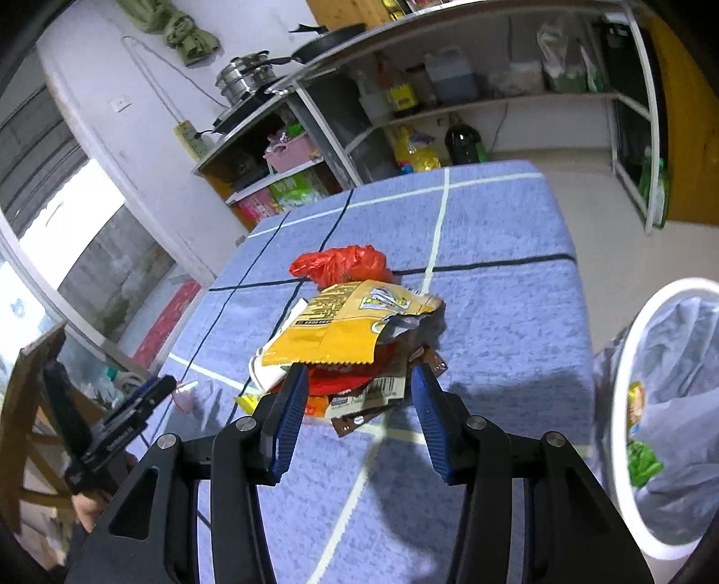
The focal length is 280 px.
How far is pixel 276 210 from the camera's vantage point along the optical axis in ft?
4.100

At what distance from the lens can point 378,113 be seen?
0.885 metres

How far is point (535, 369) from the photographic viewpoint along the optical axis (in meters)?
0.152

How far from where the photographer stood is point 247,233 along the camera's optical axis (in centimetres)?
135.1

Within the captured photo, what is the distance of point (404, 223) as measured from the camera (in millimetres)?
328

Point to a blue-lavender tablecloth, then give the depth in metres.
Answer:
(503, 323), 0.186 metres

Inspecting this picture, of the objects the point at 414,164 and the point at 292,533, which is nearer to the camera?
the point at 292,533

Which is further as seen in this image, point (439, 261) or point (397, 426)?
point (439, 261)

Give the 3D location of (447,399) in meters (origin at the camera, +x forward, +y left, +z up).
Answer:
(0.091, -0.032, -0.035)

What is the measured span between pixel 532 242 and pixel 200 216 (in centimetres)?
136.1

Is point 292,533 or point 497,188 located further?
point 497,188

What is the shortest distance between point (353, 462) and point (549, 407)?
0.136m

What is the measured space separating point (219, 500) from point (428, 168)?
1.195 m

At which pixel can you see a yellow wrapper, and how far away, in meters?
(342, 327), 0.159 meters

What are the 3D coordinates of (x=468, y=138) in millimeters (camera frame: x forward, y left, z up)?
(851, -418, 616)

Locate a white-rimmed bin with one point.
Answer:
[629, 360]

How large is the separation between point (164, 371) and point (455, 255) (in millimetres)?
491

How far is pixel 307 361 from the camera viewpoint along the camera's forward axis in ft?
0.498

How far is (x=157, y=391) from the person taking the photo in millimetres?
208

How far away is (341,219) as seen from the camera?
0.414 meters

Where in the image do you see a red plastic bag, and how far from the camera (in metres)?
[342,264], 0.247 metres
